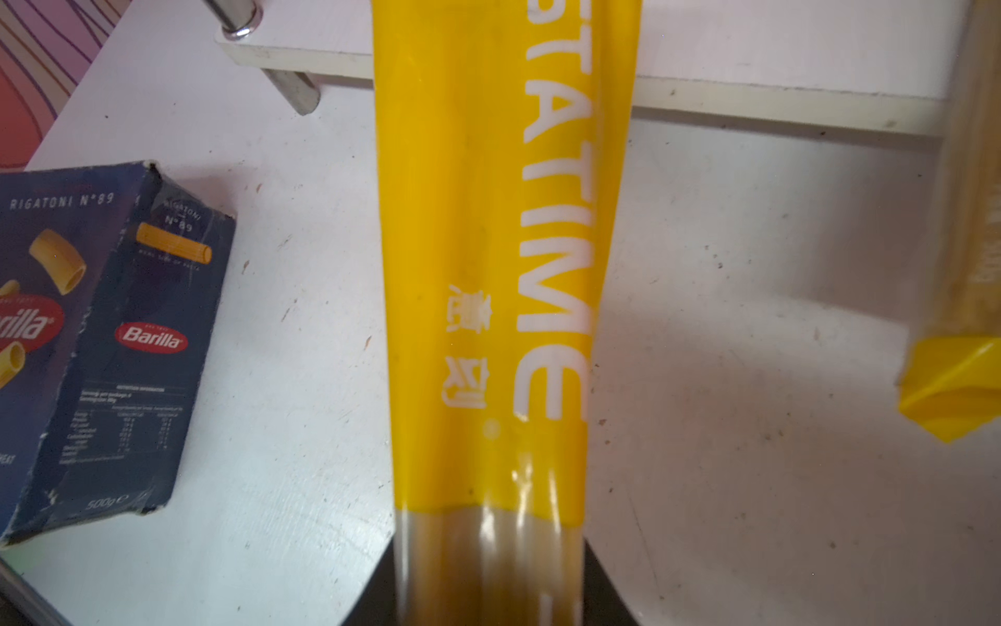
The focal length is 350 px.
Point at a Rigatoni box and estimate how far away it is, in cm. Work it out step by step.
Pixel: (112, 246)
Edge pixels: (117, 165), (117, 513)
Size in pixels = 513 - 165 = 348 px
Real size ~ 19.5 cm
Distance = focal length * real size / size in pixels = 350 * 19.5 / 348 = 19.6 cm
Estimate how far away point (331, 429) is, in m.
0.212
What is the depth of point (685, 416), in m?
0.177
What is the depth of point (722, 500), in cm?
16.5
